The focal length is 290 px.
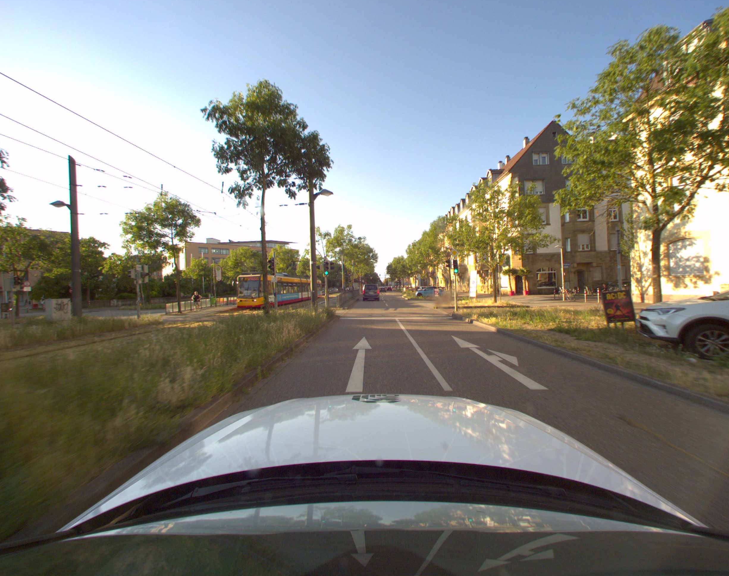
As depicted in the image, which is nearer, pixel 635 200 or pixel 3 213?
pixel 635 200

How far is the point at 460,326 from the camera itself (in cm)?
1103

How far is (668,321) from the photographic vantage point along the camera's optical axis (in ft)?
19.4

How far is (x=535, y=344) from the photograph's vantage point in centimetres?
729

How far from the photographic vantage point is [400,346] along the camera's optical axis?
744cm

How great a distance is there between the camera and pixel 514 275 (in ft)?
116

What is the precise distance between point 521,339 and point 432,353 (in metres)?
3.11

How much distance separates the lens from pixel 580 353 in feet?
19.2

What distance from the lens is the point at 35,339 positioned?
34.2 ft

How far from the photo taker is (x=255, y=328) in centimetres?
760

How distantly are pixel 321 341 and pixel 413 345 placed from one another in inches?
107

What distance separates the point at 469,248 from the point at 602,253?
1035 inches

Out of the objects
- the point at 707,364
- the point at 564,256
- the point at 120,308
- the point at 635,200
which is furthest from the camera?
the point at 120,308

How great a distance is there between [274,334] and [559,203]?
9.96 m

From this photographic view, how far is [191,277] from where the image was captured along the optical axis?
45474 millimetres

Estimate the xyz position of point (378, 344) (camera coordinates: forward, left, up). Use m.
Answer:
(7.80, -0.40, -1.51)

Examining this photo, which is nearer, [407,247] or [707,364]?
[707,364]

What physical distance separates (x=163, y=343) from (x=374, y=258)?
54.0 metres

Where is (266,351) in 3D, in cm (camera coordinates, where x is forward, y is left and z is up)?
(530, 177, -114)

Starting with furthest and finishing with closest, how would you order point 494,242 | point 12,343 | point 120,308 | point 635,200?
1. point 120,308
2. point 494,242
3. point 12,343
4. point 635,200

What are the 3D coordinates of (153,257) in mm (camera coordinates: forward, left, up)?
(33788, 24178, 3444)

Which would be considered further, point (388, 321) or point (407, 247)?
point (407, 247)

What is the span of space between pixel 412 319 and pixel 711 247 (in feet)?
52.0
